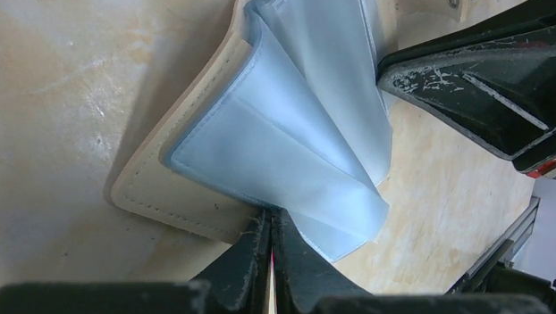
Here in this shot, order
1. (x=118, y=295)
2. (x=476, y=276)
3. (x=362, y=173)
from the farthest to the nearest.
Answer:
(x=476, y=276)
(x=362, y=173)
(x=118, y=295)

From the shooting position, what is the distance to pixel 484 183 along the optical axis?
1.320 ft

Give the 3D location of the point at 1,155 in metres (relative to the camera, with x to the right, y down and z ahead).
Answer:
(-0.062, 0.000, 0.084)

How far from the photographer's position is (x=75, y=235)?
0.328ft

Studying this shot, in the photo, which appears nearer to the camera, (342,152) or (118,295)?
(118,295)

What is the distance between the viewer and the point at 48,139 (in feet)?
0.298

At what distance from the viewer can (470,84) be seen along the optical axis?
6.91 inches

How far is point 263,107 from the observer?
4.94 inches

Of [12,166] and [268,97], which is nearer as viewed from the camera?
[12,166]

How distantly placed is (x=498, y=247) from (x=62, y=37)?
0.585 meters

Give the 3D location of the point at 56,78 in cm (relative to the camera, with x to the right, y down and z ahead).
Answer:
(-5.2, -1.8, 9.0)

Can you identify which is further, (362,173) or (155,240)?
(362,173)

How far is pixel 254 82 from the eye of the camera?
120 millimetres

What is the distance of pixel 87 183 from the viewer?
0.099 metres

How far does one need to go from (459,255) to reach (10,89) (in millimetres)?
414

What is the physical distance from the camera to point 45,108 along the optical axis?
3.50 inches

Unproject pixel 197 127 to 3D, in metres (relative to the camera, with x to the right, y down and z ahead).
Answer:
(-0.024, -0.009, 0.115)

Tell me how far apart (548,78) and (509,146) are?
0.035 m

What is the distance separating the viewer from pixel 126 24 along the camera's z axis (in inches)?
3.91

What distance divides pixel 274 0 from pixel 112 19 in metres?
0.053

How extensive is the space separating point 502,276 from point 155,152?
1.652 ft

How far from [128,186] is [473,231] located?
40.6cm

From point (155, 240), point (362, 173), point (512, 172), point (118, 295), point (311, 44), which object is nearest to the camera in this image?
point (118, 295)
